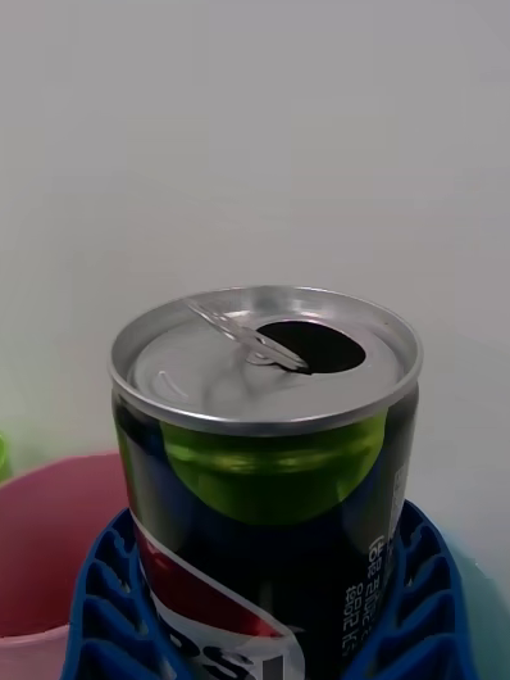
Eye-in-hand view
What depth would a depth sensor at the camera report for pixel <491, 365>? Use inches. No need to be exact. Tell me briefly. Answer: Roughly 11 inches.
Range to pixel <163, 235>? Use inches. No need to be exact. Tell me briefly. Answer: Around 13 inches.
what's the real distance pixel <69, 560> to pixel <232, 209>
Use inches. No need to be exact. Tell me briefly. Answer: Straight line: 12 inches.
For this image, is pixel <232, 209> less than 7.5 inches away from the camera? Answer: No.
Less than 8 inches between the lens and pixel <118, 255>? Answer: No.
